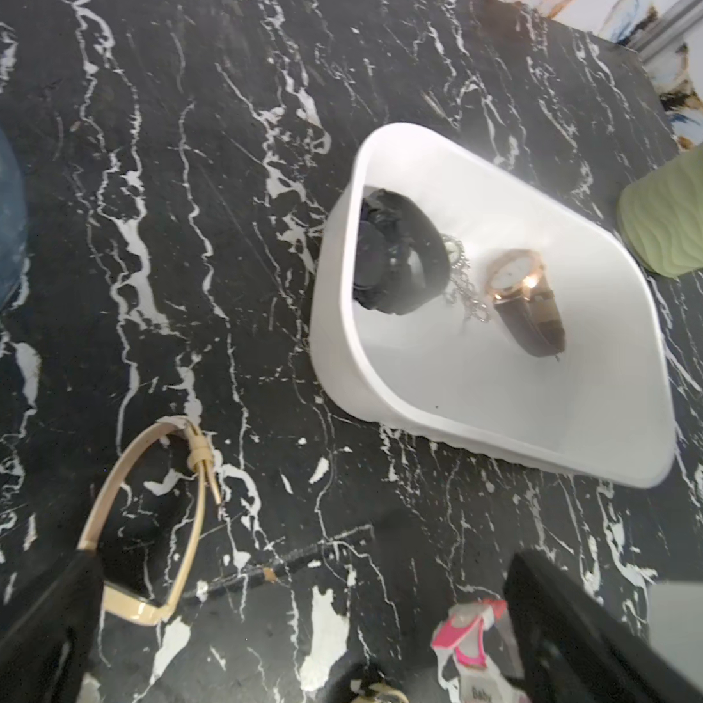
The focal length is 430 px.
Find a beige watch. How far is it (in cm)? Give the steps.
Pixel: (517, 286)
Endpoints: (506, 252), (540, 356)
Size in the image = sqrt((540 - 506)**2 + (356 - 252)**2) = 109 px
Physical size ~ 7.6 cm
Distance from the camera = focal length * physical size / size in the image = 430 * 7.6 / 109 = 30.0 cm
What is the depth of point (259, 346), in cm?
23.9
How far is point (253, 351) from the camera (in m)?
0.24
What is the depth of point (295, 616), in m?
0.21
